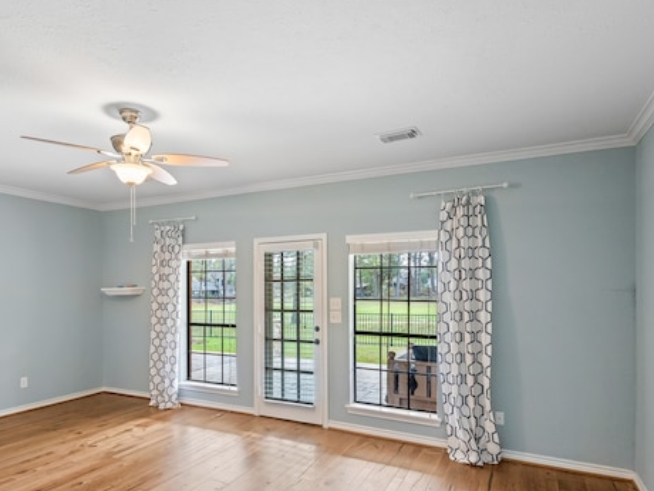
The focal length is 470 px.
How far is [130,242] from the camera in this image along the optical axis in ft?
21.0

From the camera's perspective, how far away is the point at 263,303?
5492 mm

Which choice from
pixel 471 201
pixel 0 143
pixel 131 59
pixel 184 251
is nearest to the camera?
pixel 131 59

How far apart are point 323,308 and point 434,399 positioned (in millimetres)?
1407

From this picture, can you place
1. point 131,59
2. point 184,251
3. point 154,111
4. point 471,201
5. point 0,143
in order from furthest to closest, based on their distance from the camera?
point 184,251, point 471,201, point 0,143, point 154,111, point 131,59

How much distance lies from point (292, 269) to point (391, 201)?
137 centimetres

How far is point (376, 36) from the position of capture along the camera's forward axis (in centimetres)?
223

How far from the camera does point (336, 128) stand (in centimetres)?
358

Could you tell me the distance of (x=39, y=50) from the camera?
2201mm

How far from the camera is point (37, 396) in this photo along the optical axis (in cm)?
561

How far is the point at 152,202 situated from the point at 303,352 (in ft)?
9.56

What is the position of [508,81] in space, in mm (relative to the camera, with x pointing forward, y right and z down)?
(2842, 1043, -952)

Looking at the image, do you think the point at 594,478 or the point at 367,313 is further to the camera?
the point at 367,313

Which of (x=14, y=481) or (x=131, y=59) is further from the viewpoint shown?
(x=14, y=481)

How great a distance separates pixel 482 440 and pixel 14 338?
17.2 ft

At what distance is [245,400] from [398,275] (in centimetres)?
238

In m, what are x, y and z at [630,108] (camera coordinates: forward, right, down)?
(3.37, 2.02, -0.92)

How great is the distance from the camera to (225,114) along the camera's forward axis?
10.4ft

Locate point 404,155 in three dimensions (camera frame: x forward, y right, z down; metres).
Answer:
(4.40, 0.70, -0.82)

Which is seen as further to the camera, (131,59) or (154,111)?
(154,111)

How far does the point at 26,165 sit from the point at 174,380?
9.89ft

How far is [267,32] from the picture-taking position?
2.13 m

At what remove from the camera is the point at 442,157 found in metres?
4.48
